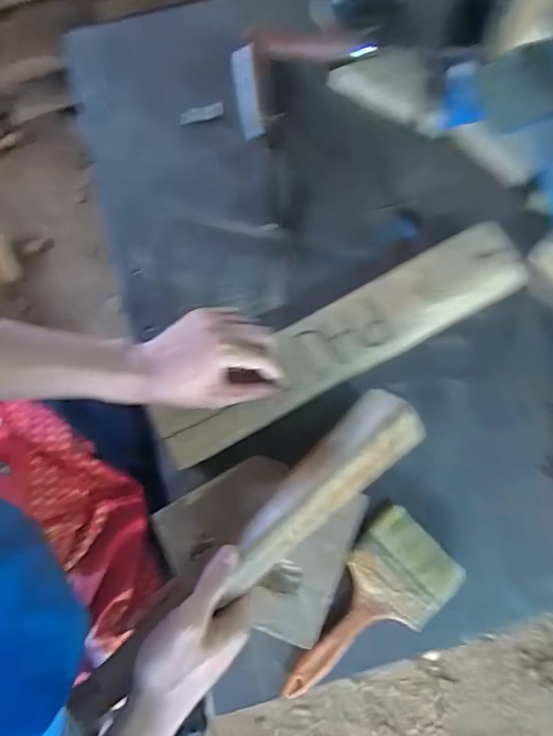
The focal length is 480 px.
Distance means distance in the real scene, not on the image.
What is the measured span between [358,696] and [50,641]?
101.3 centimetres

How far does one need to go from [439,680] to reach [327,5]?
4.333 ft

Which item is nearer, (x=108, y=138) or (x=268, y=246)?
(x=268, y=246)

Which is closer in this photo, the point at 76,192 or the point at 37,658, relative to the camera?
the point at 37,658

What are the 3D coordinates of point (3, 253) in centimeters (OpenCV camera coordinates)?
(-73.5, -30.9, 129.2)

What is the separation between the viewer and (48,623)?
0.36 meters

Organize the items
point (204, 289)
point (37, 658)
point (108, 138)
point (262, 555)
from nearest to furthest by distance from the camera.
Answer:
point (37, 658) < point (262, 555) < point (204, 289) < point (108, 138)

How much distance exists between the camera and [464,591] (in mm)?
447

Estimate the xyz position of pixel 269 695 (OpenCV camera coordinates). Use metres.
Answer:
(-0.006, 0.296, 0.433)

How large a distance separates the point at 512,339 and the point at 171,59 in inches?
20.62

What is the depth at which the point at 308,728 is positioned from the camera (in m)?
1.10

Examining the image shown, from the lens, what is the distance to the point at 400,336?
0.48 meters

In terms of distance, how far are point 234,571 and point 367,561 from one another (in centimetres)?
13.4

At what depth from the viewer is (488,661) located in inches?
44.93

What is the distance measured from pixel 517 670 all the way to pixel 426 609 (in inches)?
37.14

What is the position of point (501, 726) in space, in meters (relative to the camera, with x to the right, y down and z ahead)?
(0.513, 0.820, 1.095)

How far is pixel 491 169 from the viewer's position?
1.742 feet

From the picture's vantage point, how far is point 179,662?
0.34 metres

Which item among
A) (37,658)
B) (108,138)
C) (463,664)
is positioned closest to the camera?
(37,658)

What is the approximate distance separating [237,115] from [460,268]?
1.012ft

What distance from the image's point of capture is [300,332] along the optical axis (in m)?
0.48

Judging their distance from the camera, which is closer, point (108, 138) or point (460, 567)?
point (460, 567)

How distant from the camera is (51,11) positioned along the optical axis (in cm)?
122.7
